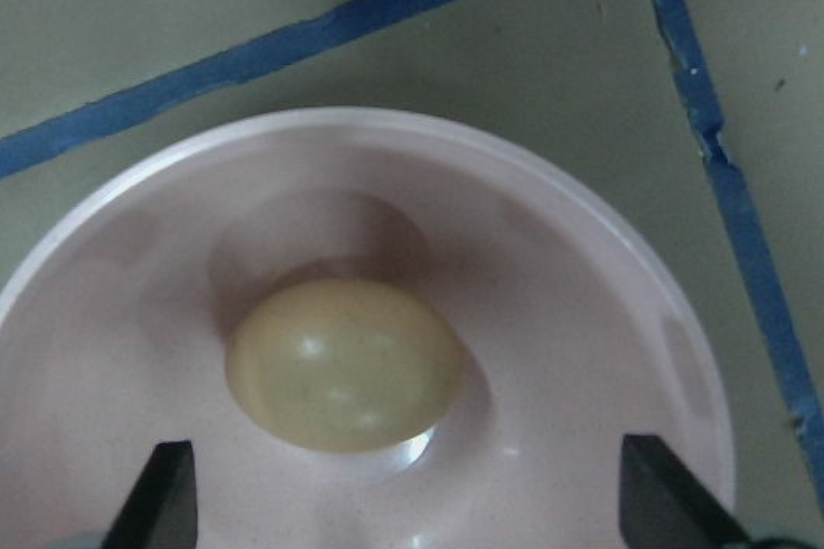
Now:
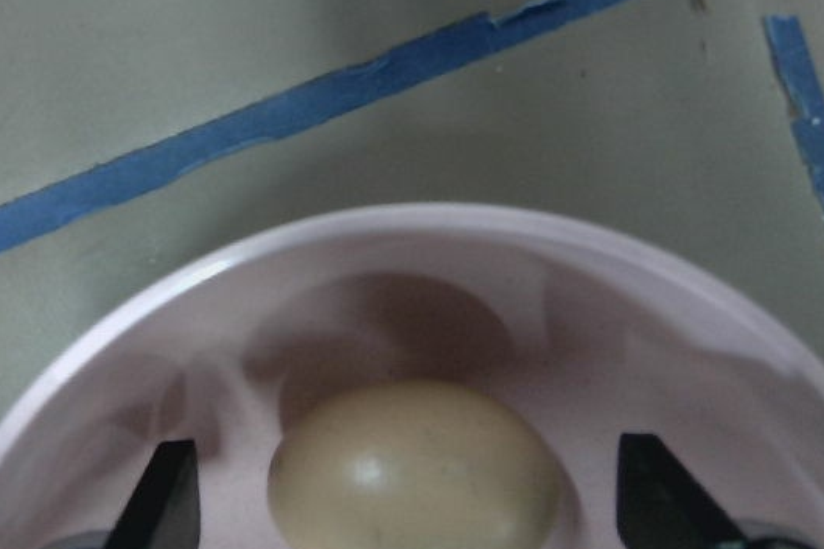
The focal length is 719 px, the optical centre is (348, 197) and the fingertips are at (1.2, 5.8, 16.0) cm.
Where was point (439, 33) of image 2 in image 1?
out of view
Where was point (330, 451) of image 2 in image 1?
[272, 328]
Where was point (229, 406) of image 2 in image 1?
[196, 302]
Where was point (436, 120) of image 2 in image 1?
[374, 68]
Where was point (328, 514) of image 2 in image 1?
[269, 377]
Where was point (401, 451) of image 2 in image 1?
[328, 327]
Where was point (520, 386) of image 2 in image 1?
[440, 289]
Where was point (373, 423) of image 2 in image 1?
[307, 306]
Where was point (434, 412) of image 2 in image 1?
[357, 299]
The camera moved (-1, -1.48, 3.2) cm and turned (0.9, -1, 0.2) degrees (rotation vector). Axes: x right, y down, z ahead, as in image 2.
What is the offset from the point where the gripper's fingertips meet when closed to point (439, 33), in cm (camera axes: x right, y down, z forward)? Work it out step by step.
Same point in image 1: out of view, so can't triangulate
Depth by eye ≈ 16.6 cm
Right of the camera = (x - centre x) * depth / focal length = (439 - 348) * 16.6 / 719 = 2.1 cm
Down from the camera = (y - centre y) * depth / focal length = (33 - 197) * 16.6 / 719 = -3.8 cm
From the fingertips = (right, down, depth) - fingertips = (2.1, -3.8, 16.6) - (1.2, 5.8, 16.0) = (0.9, -9.6, 0.6) cm
Would closing now pinch that exact spot? no
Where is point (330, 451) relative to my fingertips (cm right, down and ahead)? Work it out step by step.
Same point in image 1: (272, 328)
Lens distortion: small
Without the rotation = (272, 328) rotated by (-0.9, 1, -0.2) degrees = (285, 340)
Shift in y = 340 - 451 = -111 px
Pixels from centre = 340 - 197 = 143 px
Depth = (focal length * move down - pixels from centre * move ahead) / shift = (719 * (-1.48) - 143 * 3.2) / (-111) = (-1064.12 - 457.6) / (-111) = -1521.72 / (-111) = 13.7 cm
Right of the camera = (x - centre x) * depth / focal length = (330 - 348) * 13.7 / 719 = -0.3 cm
Down from the camera = (y - centre y) * depth / focal length = (451 - 197) * 13.7 / 719 = 4.8 cm
From the fingertips = (right, down, depth) - fingertips = (-0.3, 4.8, 13.7) - (1.2, 5.8, 16.0) = (-1.5, -1.0, -2.3) cm
Would closing now pinch that exact spot? maybe
